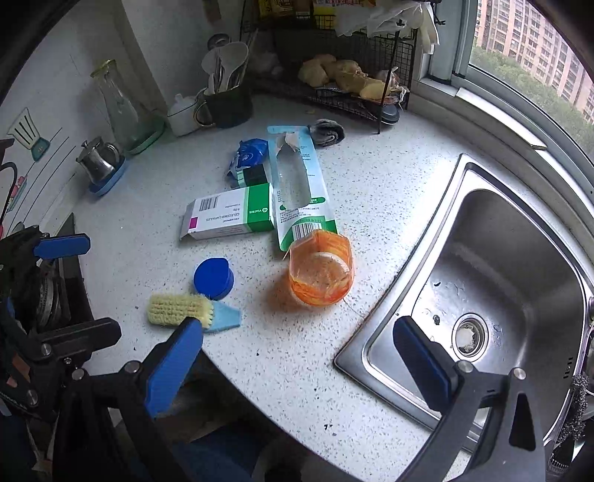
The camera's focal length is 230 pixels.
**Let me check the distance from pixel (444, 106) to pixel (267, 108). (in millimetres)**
379 mm

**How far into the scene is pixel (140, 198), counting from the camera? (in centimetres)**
34.2 cm

